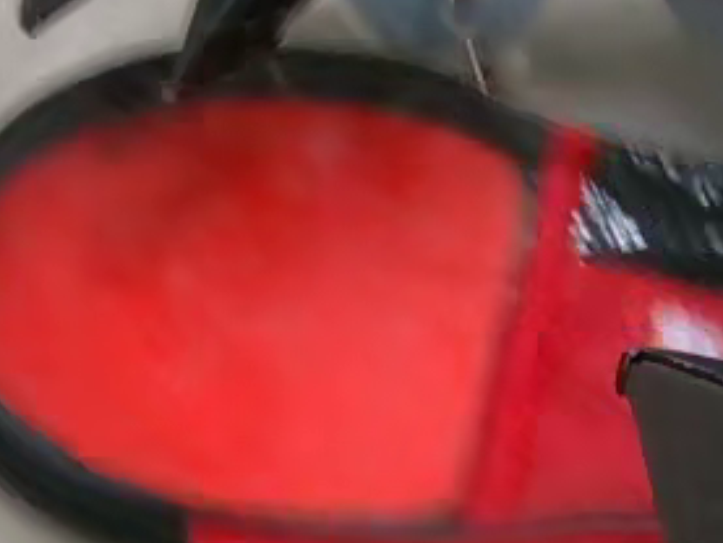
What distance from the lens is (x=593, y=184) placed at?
286mm

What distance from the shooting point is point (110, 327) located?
0.793 ft

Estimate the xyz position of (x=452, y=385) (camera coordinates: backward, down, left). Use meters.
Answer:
(-0.242, 0.026, -0.020)

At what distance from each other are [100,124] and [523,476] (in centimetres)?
16.1

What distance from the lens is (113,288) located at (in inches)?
9.92

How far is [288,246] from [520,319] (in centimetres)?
6.2

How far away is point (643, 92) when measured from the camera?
1.159 ft

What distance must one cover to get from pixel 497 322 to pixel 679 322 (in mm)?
42

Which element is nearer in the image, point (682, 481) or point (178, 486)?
point (682, 481)

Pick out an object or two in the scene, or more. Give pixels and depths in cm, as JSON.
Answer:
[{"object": "case", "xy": [230, 314], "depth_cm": 25.1}]

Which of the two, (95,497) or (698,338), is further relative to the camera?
(698,338)

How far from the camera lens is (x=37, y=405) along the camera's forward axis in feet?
0.72

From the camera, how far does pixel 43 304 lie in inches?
9.62

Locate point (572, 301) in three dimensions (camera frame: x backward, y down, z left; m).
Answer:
(-0.260, 0.008, -0.051)

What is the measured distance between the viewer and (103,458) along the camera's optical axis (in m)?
0.21

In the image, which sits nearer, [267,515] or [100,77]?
[267,515]

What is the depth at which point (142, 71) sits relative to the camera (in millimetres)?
312

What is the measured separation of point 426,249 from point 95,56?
145 millimetres
